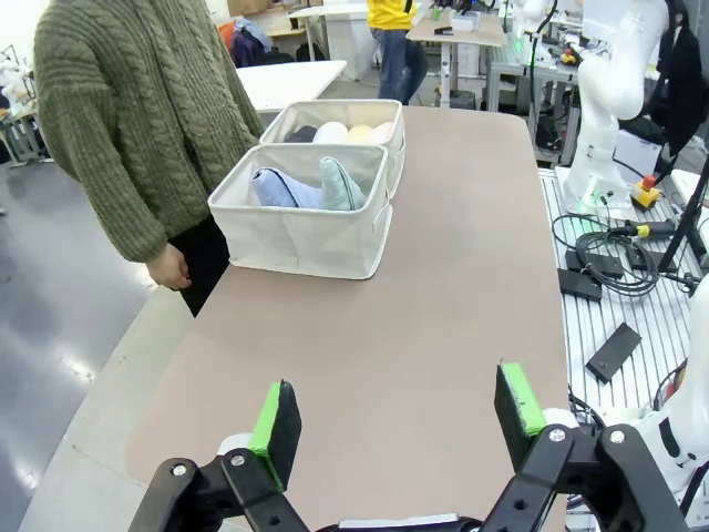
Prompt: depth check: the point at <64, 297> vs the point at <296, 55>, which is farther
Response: The point at <296, 55> is more distant.

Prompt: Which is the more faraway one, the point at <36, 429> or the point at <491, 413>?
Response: The point at <36, 429> is the farther one.

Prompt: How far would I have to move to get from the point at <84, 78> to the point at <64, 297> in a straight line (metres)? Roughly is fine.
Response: That's roughly 2.1 m.

